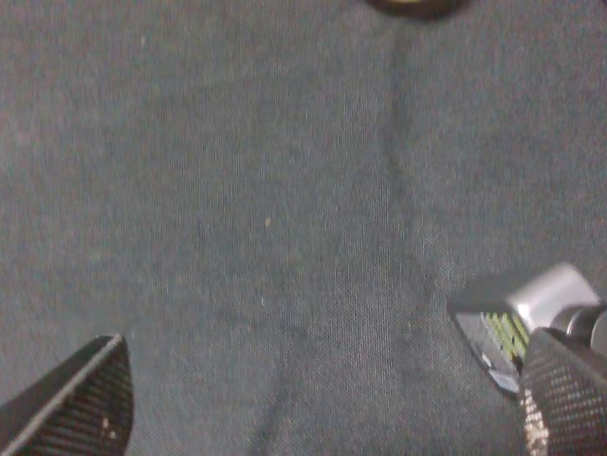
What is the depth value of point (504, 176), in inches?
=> 14.2 inches
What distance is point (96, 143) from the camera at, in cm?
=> 35.0 centimetres
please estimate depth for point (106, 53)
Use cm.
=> 35.8 centimetres
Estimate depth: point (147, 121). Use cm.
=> 35.4 centimetres
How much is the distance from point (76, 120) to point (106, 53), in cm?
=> 4.6 centimetres
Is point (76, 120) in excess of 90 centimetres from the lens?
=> No
